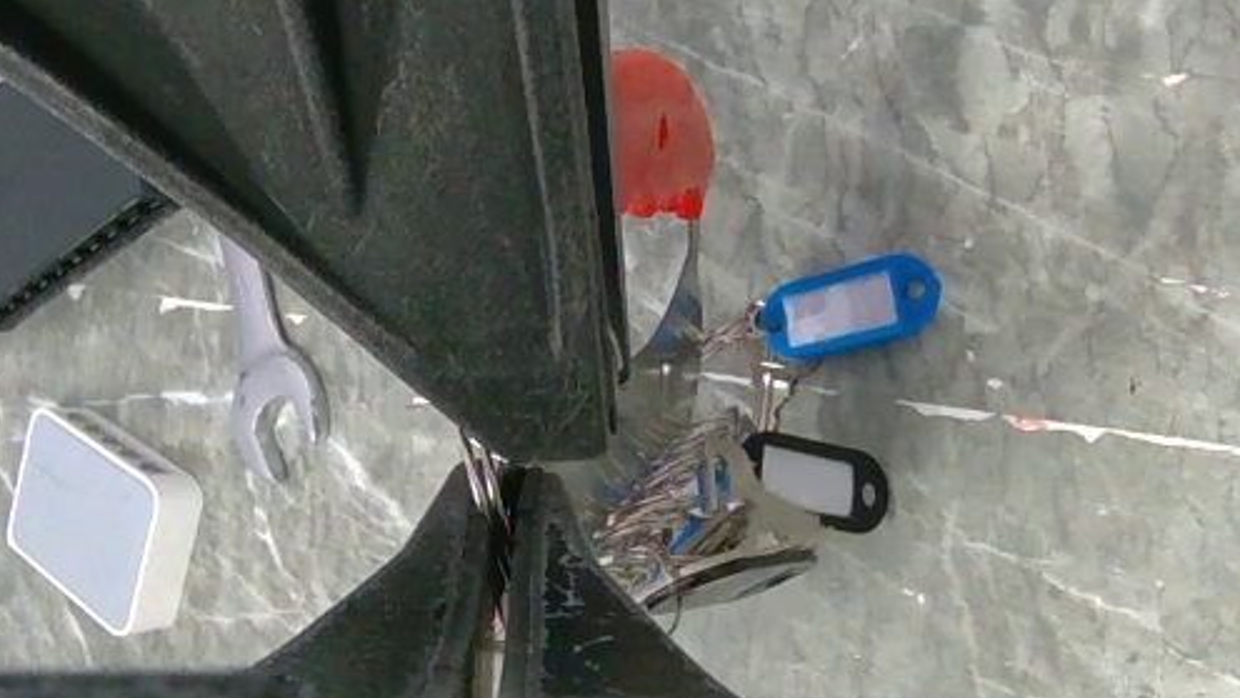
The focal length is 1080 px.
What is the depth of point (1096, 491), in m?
0.26
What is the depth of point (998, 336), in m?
0.27
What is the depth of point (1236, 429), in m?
0.24
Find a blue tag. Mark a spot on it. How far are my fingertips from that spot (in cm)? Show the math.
Where the fingertips would meet: pixel (517, 489), depth ~ 14.9 cm
Blue tag: pixel (856, 306), depth ~ 28.4 cm
Forward = object depth - fingertip depth = 28.4 - 14.9 = 13.5 cm
Right of the fingertips ~ 8.3 cm
Down from the fingertips ~ -3.2 cm
Straight-line distance = sqrt(forward**2 + right**2 + down**2) = sqrt(13.5**2 + 8.3**2 + (-3.2)**2) = 16.2 cm
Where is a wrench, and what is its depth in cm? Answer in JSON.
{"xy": [281, 381], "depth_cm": 41.5}
